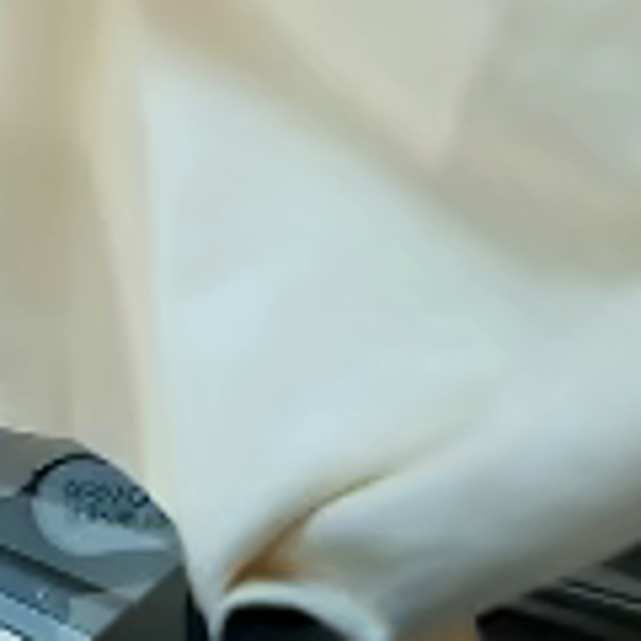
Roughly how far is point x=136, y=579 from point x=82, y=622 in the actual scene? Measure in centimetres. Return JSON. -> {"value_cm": 4.6}
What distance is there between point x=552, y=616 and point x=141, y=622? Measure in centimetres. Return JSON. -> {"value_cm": 10.3}
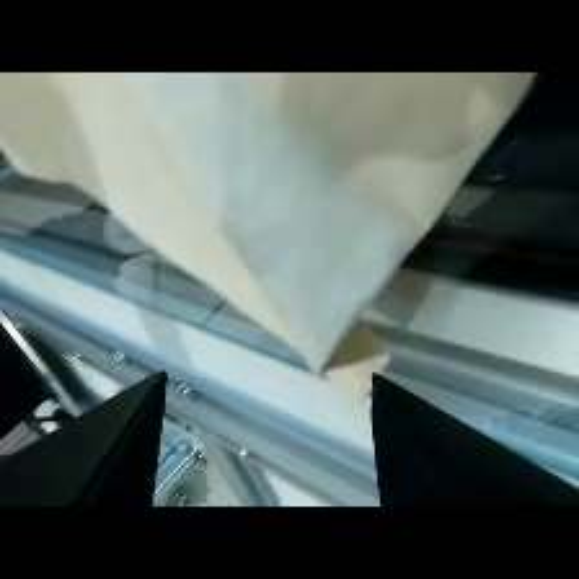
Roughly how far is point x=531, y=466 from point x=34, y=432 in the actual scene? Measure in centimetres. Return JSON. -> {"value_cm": 58.3}
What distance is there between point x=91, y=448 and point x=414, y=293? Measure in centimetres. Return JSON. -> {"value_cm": 11.4}
